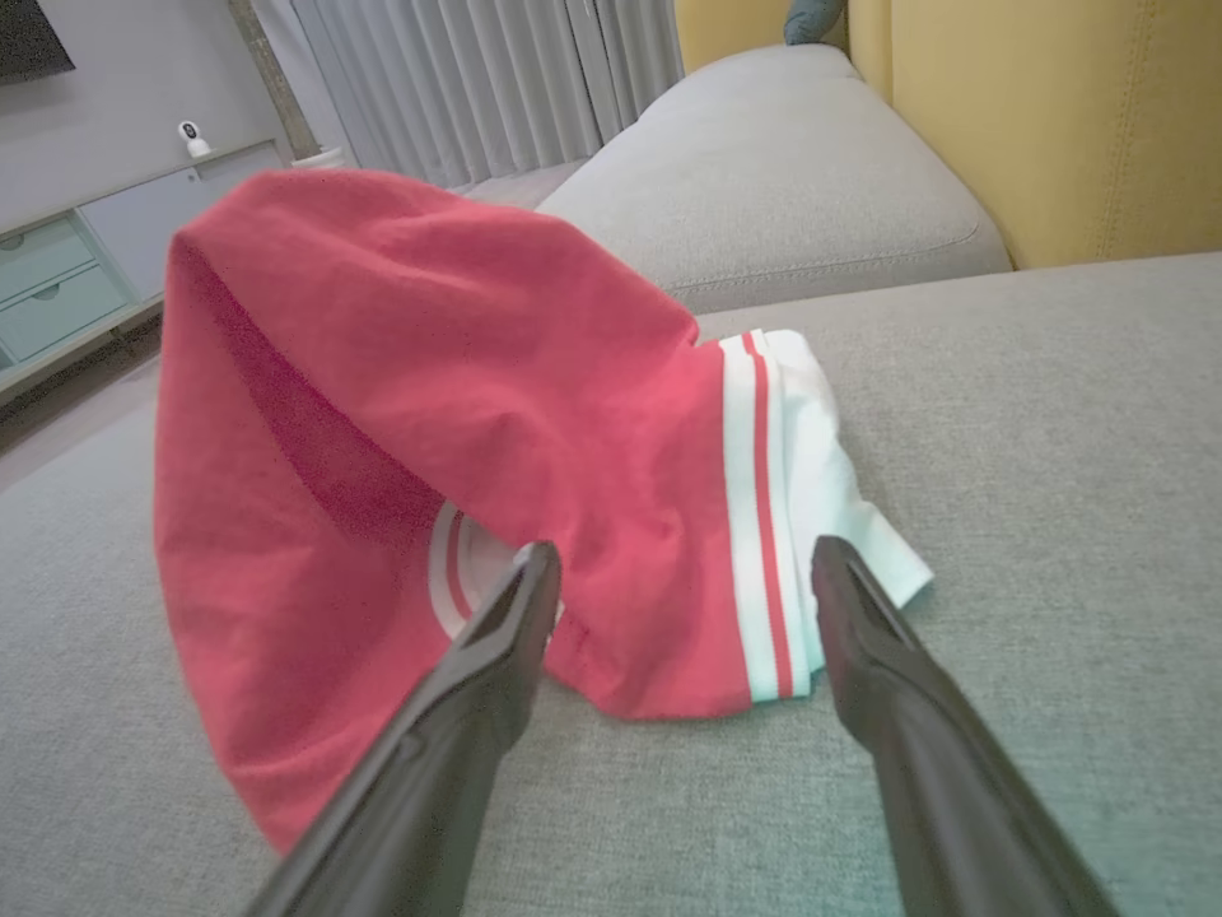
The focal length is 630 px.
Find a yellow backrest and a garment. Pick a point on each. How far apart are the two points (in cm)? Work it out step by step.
Yellow backrest: pixel (1199, 113), depth ~ 37.2 cm
Garment: pixel (434, 422), depth ~ 16.5 cm
Gap across the image ~ 44.6 cm
Depth gap = 37.2 - 16.5 = 20.7 cm
Straight-line distance = sqrt(gap across the image**2 + depth gap**2) = sqrt(44.6**2 + 20.7**2) = 49.2 cm
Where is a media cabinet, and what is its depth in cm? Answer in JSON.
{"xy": [3, 317], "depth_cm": 166.4}
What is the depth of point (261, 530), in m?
0.15
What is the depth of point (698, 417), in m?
0.18
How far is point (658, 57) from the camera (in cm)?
310.0
